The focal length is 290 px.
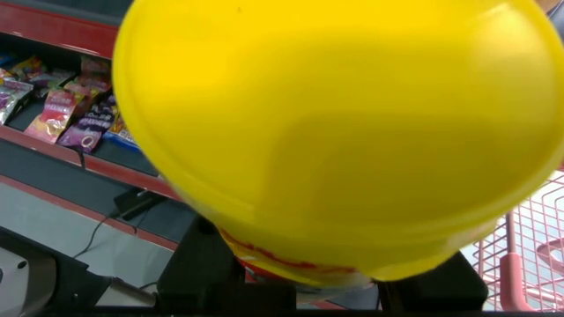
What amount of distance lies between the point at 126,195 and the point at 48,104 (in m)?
0.409

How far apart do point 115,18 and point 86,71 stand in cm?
73.4

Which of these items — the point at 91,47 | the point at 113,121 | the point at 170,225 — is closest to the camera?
the point at 91,47

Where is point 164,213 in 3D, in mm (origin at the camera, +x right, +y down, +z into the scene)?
(-433, 208, 1085)

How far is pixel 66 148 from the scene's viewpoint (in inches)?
30.18

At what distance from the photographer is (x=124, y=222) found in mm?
1077

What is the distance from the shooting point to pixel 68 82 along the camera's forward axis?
89.9cm

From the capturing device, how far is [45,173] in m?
1.248

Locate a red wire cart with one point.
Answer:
(529, 255)

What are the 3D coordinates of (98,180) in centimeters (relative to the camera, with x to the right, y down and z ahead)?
(-75.3, 9.0, 119.7)

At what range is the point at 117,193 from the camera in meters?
1.160

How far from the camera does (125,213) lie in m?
1.066

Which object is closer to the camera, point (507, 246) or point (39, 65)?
point (507, 246)

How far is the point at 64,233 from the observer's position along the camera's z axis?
1.182 m

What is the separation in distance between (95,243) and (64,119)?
0.572 m

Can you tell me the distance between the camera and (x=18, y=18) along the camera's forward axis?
38.7cm

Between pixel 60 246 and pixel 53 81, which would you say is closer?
pixel 53 81

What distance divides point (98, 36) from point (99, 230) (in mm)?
1047
